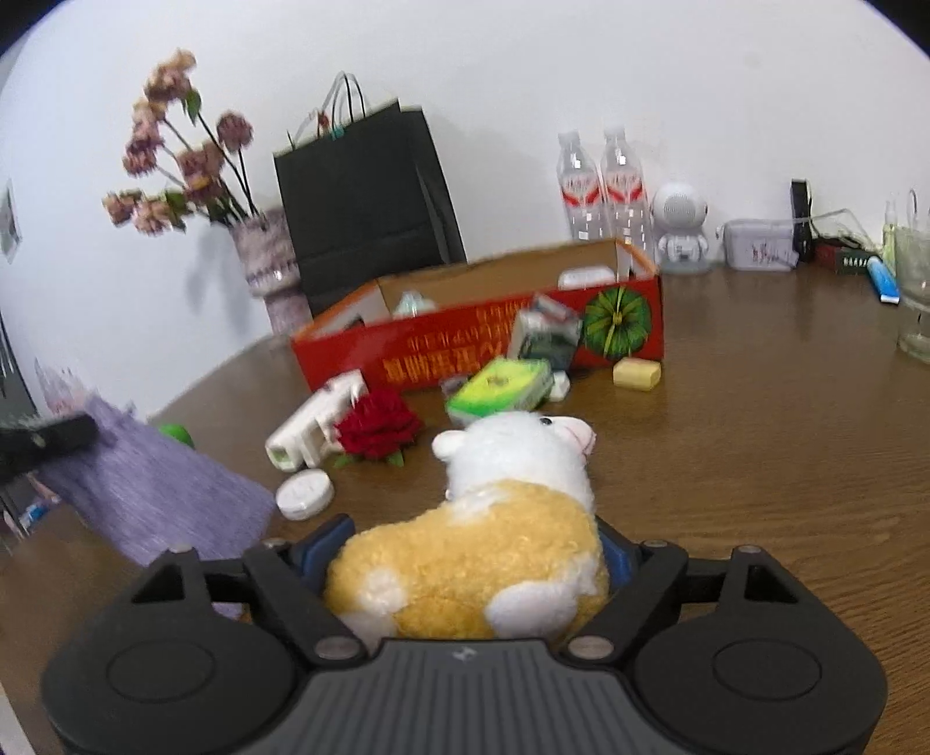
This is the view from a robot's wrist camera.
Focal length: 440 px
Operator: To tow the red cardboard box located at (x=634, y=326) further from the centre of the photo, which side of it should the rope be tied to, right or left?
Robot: Right.
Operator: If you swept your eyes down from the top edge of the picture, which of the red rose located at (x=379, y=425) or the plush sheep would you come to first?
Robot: The red rose.
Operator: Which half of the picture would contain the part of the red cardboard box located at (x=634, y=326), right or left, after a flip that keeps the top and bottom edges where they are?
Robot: Left.
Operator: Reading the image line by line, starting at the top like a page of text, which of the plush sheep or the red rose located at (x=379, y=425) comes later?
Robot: The plush sheep.
